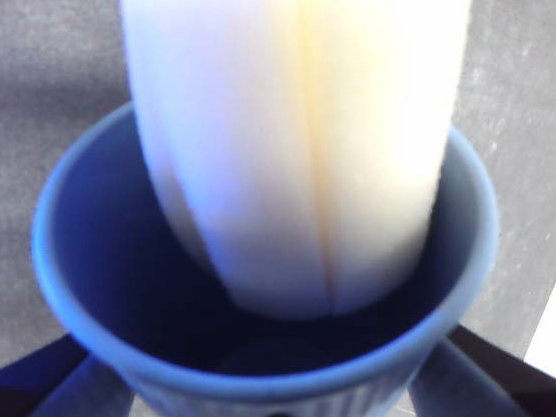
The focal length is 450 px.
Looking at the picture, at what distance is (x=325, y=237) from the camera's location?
74 mm

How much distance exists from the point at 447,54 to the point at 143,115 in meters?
0.044

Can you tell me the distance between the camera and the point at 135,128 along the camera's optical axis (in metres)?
0.093

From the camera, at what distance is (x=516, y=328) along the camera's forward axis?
0.643 metres

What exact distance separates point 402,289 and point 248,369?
0.248ft

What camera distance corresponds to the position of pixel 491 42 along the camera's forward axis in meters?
0.313

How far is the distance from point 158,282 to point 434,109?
0.257 feet

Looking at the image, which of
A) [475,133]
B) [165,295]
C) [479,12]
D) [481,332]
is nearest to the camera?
[165,295]

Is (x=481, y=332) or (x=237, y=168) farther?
(x=481, y=332)

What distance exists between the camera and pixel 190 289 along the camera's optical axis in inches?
5.07

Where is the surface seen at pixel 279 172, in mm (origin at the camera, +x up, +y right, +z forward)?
(5, 0, 65)

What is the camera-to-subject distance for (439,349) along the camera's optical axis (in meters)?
0.093

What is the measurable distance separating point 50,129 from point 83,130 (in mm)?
11

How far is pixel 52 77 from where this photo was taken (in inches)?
5.66

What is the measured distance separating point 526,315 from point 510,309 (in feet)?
0.296

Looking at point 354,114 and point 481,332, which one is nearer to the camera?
point 354,114

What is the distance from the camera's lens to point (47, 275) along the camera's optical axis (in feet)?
0.213

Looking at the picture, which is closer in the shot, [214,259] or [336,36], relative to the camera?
[336,36]

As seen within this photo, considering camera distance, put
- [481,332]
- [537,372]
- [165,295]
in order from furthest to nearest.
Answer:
[481,332], [165,295], [537,372]

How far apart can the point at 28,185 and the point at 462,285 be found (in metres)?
0.140

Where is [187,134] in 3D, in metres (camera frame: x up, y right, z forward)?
(0.010, -0.013, 0.064)

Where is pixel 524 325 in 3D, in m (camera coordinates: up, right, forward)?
(-0.172, 0.361, 0.667)

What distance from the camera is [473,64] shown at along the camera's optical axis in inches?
12.11
